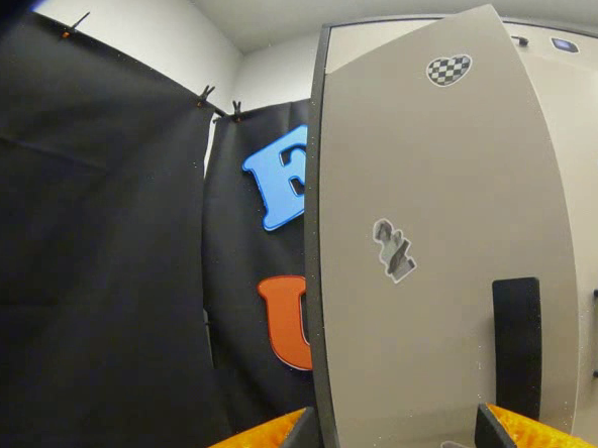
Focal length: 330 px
How far into the scene is the point at [192, 394], counting from the camera? 79.8 centimeters
Find out if the point at [251, 213] is farther than 200 centimeters from the camera no
Give an estimate of the distance between the point at [192, 394] and the point at [356, 58]. 98.8 centimeters
Which is closer to the camera if you compare the point at [356, 58] and the point at [231, 75]? the point at [356, 58]
